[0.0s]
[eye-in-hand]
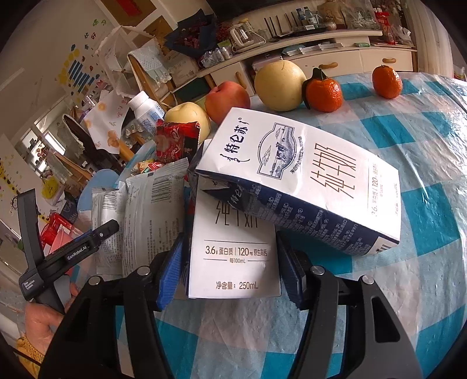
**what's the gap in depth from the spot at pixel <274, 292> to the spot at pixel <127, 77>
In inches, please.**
40.4 inches

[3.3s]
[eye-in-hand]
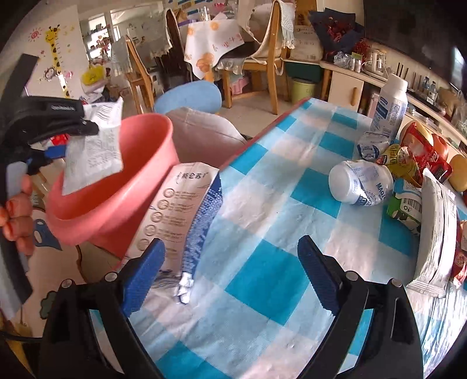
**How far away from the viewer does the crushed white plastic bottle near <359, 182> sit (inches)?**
5.9 inches

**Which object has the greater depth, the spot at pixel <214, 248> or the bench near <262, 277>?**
the spot at pixel <214, 248>

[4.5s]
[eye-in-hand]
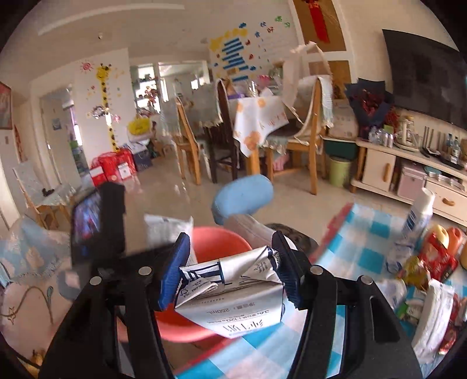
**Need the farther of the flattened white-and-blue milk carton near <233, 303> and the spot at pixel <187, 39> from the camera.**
the spot at pixel <187, 39>

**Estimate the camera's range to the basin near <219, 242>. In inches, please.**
13.3 inches

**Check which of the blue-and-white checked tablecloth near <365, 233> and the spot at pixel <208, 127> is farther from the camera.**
the spot at pixel <208, 127>

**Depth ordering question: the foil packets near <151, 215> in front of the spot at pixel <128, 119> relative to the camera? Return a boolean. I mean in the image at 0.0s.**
true

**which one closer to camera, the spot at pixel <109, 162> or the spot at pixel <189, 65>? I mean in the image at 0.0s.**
the spot at pixel <189, 65>

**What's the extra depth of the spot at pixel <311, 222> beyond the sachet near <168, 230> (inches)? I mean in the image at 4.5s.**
30.8 inches

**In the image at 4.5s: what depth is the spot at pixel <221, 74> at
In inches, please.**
86.2 inches

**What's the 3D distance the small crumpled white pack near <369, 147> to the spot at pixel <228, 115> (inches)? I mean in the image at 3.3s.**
50.2 inches

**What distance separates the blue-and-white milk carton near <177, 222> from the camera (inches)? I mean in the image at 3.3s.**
5.6 inches

